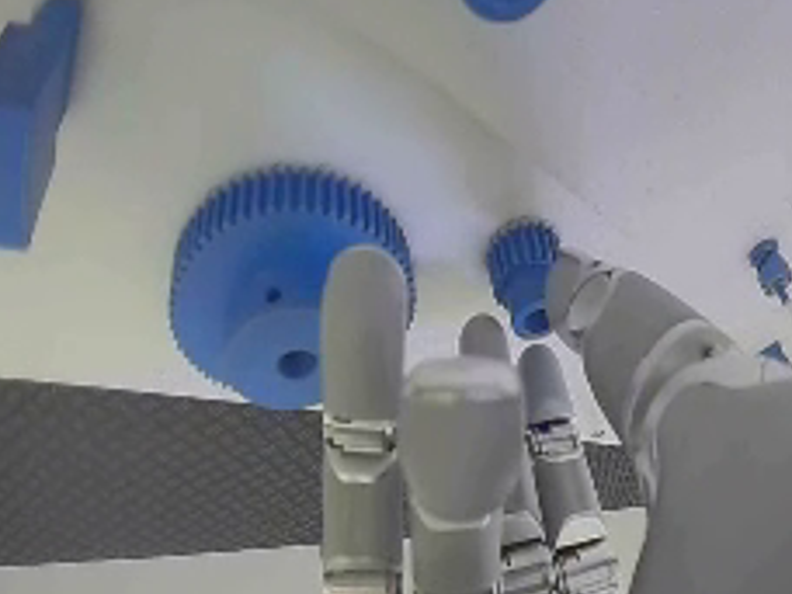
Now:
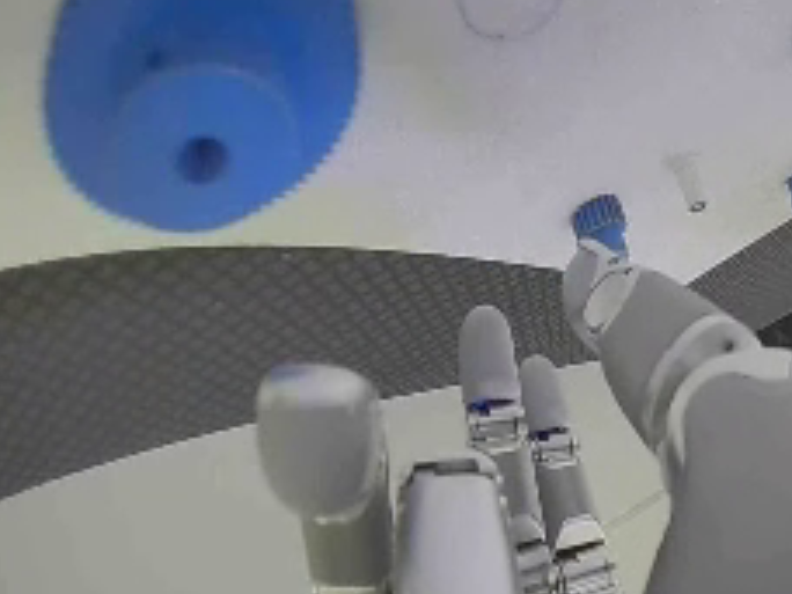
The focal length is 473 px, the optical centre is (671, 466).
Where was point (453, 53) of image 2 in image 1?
[478, 292]
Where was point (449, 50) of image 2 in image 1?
[475, 290]
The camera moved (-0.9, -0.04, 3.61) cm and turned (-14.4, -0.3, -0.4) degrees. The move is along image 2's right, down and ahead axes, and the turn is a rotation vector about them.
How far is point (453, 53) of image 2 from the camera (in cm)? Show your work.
Same point in image 1: (478, 292)
Lens distortion: too large to triangulate
Estimated depth ≈ 8.8 cm
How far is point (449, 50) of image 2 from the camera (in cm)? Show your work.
Same point in image 1: (475, 290)
Lens distortion: too large to triangulate
Estimated depth ≈ 8.7 cm
